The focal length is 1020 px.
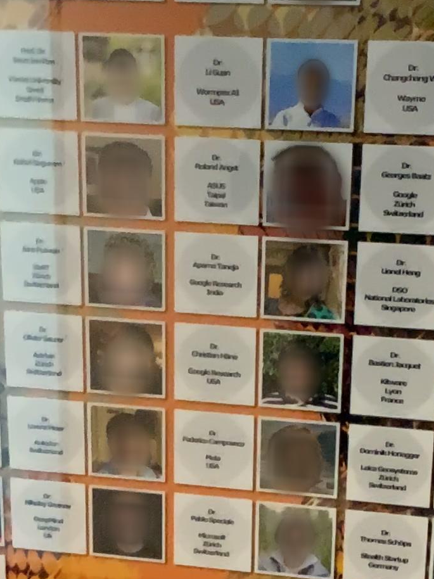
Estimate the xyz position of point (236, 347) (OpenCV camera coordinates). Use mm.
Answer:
(16, 49, 862)

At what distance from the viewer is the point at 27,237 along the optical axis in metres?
0.87

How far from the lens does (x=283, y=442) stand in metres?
0.88

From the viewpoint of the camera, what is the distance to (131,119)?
825mm

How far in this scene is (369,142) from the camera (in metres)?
0.79

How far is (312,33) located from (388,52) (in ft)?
0.20

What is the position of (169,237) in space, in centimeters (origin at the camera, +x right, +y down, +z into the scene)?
(-4, -4, 84)

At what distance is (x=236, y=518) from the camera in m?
0.91

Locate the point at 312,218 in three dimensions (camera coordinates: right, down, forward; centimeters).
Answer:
(8, -6, 82)

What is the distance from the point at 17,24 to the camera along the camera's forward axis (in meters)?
0.82

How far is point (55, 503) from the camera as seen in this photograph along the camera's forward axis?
0.94 m

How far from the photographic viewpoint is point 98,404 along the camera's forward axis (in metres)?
0.90

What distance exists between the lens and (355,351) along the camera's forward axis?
2.76ft
